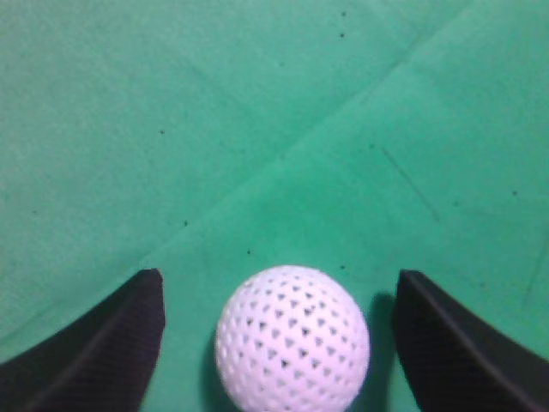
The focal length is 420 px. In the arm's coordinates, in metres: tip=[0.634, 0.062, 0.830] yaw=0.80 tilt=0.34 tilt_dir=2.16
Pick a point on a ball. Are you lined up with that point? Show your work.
Ball: pixel (291, 336)
Where the gripper would land: (282, 302)
Error right in the image ≈ 0.000 m
Error up in the image ≈ 0.000 m
Image right, in the arm's axes = (cos(yaw), sin(yaw)) = (cos(0.80), sin(0.80)) = (0.697, 0.717)
Image up, in the arm's axes = (-sin(yaw), cos(yaw)) = (-0.717, 0.697)
Move = error right × image right + error up × image up = 0.000 × (0.697, 0.717) + 0.000 × (-0.717, 0.697) = (0.000, 0.000) m
Goal = tip + move = (0.634, 0.062) + (0.000, 0.000) = (0.634, 0.062) m
Distance to move = √(0.000² + 0.000²) = 0.000 m
Lined up (within 0.02 m)? 0.000 < 0.02, so yes
